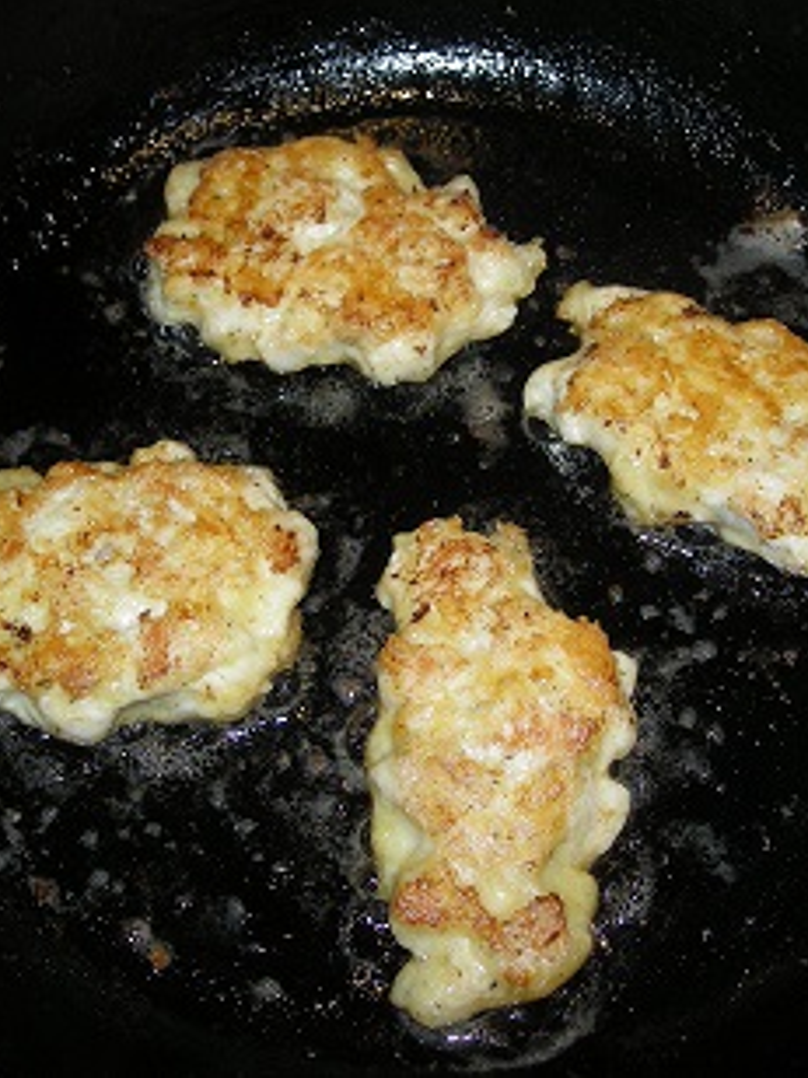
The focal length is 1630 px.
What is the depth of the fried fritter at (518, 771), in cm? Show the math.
Edges: (498, 523), (466, 1022)
Real size: about 9.2 cm
Size in the image = sqrt((498 - 466)^2 + (1022 - 523)^2) = 500 px
Depth = focal length * real size / size in the image = 1630 * 9.2 / 500 = 30.0 cm
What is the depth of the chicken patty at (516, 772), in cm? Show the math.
Edges: (501, 523), (472, 1018)
Real size: about 9.2 cm
Size in the image = sqrt((501 - 472)^2 + (1018 - 523)^2) = 496 px
Depth = focal length * real size / size in the image = 1630 * 9.2 / 496 = 30.2 cm
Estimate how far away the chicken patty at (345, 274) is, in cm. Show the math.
Edges: (147, 239), (535, 287)
Real size: about 8.9 cm
Size in the image = sqrt((535 - 147)^2 + (287 - 239)^2) = 391 px
Depth = focal length * real size / size in the image = 1630 * 8.9 / 391 = 37.1 cm
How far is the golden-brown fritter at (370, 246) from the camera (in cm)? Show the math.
Edges: (151, 236), (537, 280)
Real size: about 8.9 cm
Size in the image = sqrt((537 - 151)^2 + (280 - 236)^2) = 388 px
Depth = focal length * real size / size in the image = 1630 * 8.9 / 388 = 37.4 cm
